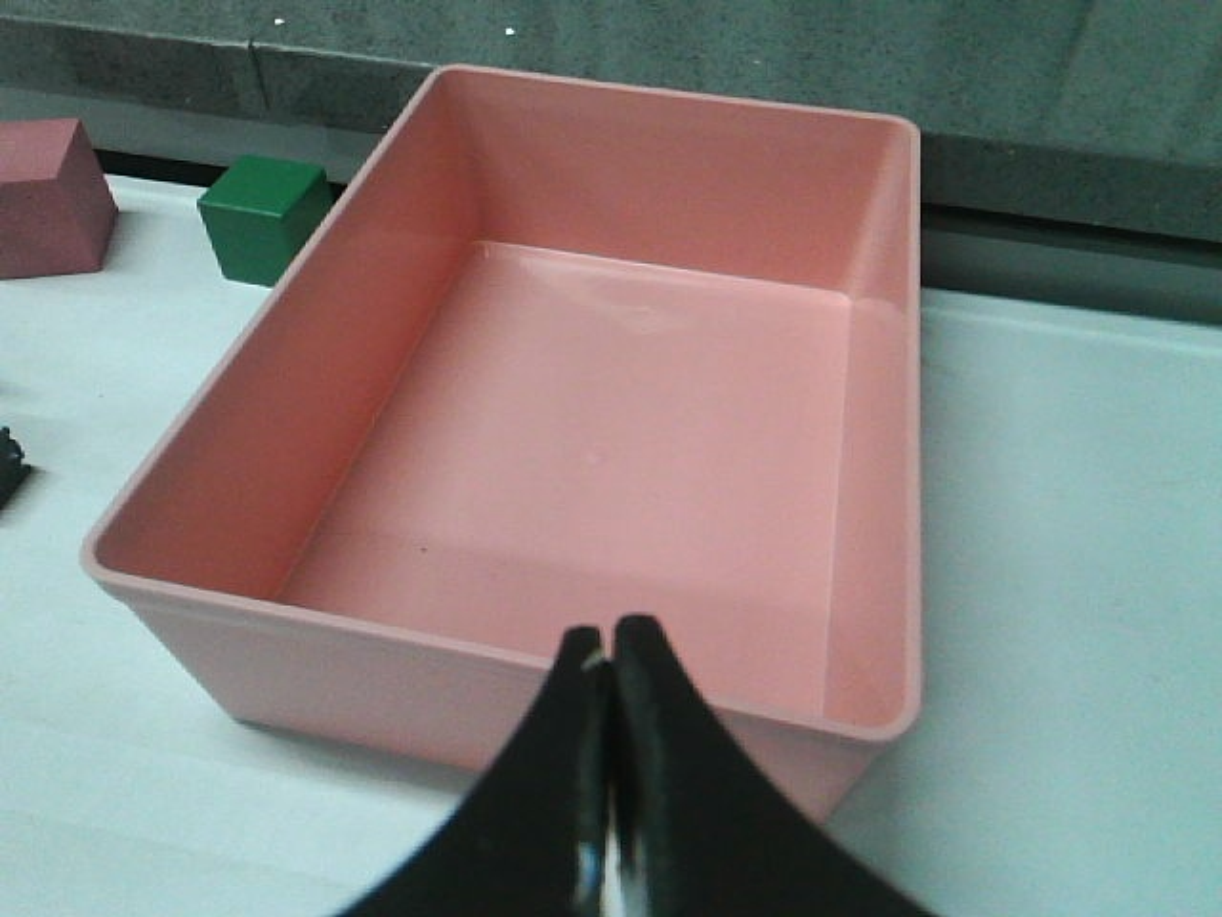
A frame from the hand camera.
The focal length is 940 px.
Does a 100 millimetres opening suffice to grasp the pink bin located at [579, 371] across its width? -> no
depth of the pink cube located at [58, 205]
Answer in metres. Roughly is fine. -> ~0.49 metres
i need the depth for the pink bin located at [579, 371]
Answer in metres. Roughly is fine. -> ~0.47 metres
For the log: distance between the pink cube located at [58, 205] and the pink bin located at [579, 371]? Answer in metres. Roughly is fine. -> ~0.28 metres
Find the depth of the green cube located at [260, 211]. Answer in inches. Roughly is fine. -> ~19 inches
